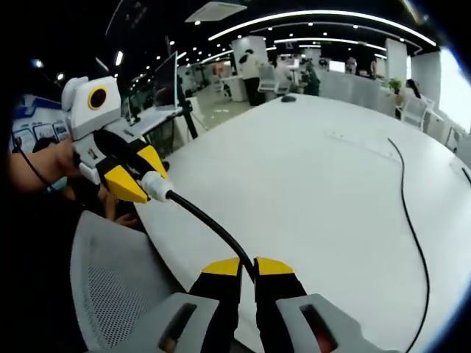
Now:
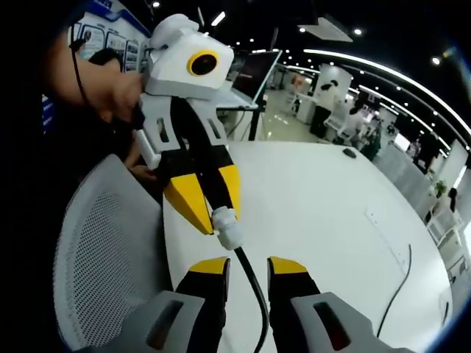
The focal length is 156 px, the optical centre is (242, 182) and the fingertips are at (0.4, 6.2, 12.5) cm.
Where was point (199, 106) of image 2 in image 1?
[113, 126]
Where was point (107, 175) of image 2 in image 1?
[90, 228]
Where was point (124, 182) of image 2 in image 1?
[105, 228]
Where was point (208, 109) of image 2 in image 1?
[120, 124]
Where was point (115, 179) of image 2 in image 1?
[97, 229]
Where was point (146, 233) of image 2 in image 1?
[144, 263]
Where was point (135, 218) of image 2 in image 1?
[129, 252]
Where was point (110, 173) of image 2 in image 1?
[91, 226]
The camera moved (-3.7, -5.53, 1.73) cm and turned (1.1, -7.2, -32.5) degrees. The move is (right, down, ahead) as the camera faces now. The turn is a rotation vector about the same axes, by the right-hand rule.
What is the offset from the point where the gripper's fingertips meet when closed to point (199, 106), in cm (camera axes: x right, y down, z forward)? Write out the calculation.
In image 1: (113, 126)
Lens distortion: too large to triangulate
Depth by eye ≈ 13.2 cm
Right of the camera ≈ -4.0 cm
Down from the camera ≈ -7.3 cm
From the fingertips = (right, down, depth) - fingertips = (-4.0, -7.3, 13.2) - (0.4, 6.2, 12.5) = (-4.4, -13.5, 0.7) cm
If I closed now, would that point be between the fingertips? no
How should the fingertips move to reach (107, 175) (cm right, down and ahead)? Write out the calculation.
In image 1: (90, 228)
Lens distortion: too large to triangulate
Depth by eye ≈ 18.0 cm
Right of the camera ≈ -21.4 cm
Down from the camera ≈ -1.2 cm
From the fingertips = (right, down, depth) - fingertips = (-21.4, -1.2, 18.0) - (0.4, 6.2, 12.5) = (-21.8, -7.4, 5.5) cm
If I closed now, would that point be between the fingertips? no
